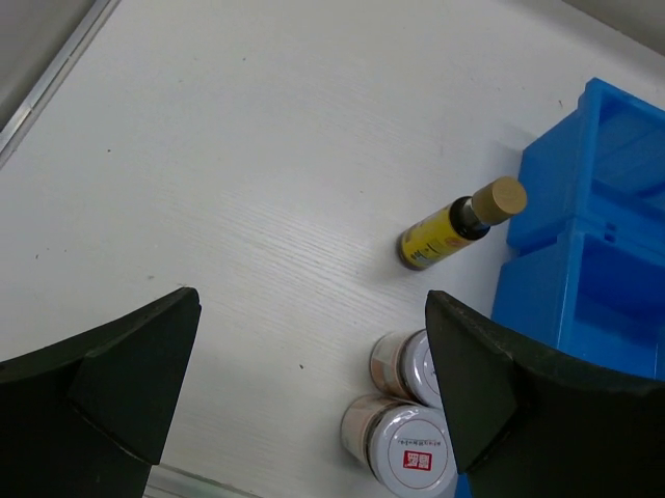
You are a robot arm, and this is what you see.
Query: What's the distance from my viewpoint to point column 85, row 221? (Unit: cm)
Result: It's about 35.7cm away.
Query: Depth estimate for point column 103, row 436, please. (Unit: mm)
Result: Its depth is about 89mm.
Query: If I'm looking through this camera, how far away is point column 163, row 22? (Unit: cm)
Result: Maybe 41.9cm.
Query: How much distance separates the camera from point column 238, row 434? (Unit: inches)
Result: It's roughly 13.5in from the lens.
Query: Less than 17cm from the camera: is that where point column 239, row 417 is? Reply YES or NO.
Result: NO
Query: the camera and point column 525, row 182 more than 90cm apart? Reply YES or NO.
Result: NO
